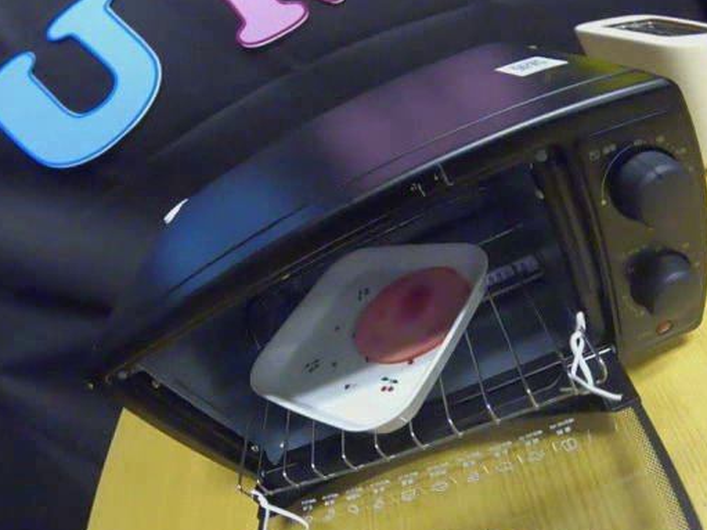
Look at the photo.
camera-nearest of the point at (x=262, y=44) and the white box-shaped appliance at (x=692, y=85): the white box-shaped appliance at (x=692, y=85)
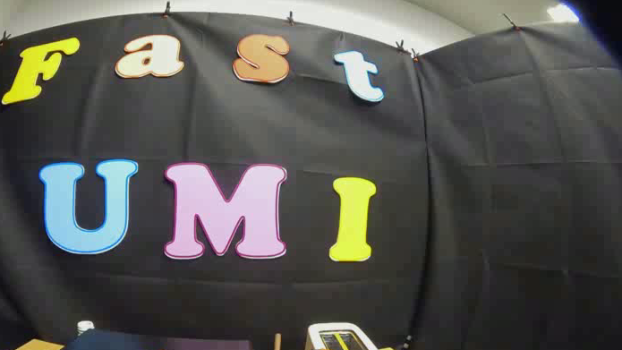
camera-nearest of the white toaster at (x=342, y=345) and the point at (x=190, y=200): the white toaster at (x=342, y=345)
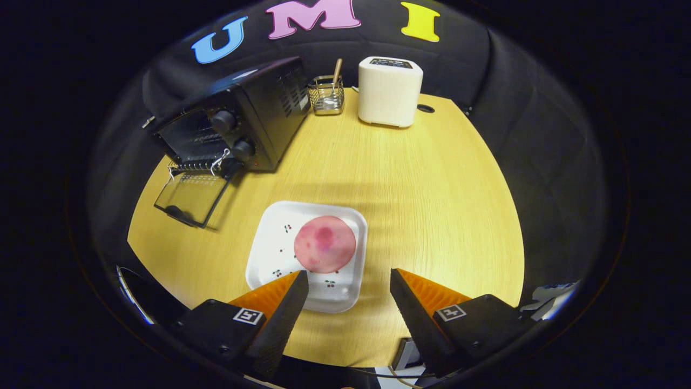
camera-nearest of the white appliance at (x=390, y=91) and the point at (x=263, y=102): the point at (x=263, y=102)
